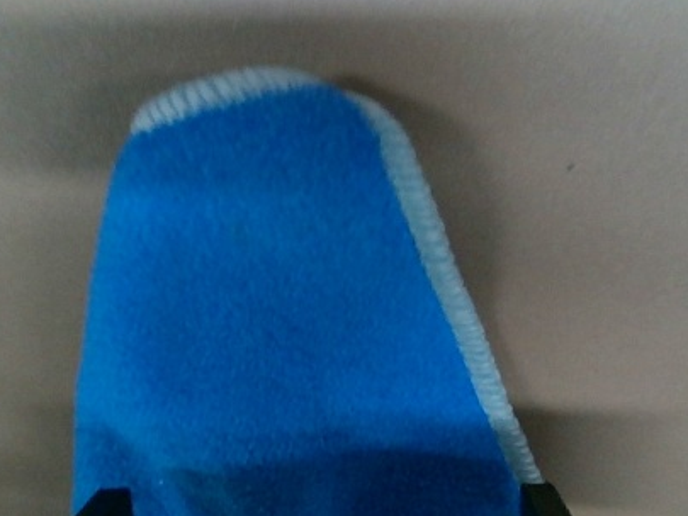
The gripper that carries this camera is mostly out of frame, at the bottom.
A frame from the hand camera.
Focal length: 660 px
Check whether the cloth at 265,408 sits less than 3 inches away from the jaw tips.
yes
